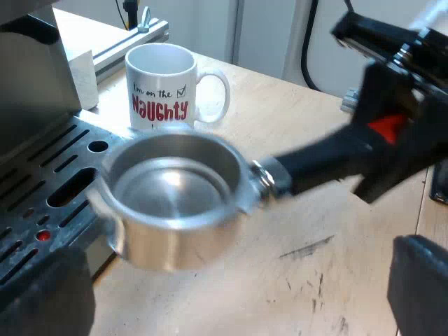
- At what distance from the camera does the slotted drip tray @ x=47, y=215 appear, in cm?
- I'd estimate 34.5 cm.
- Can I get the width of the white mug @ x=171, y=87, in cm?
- Somewhere near 11.8 cm.
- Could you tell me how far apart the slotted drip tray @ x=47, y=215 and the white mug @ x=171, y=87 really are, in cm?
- That's roughly 20.0 cm.
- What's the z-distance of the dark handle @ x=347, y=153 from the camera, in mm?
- 237 mm or so.
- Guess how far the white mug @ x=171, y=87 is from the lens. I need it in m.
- The depth is 0.472 m.
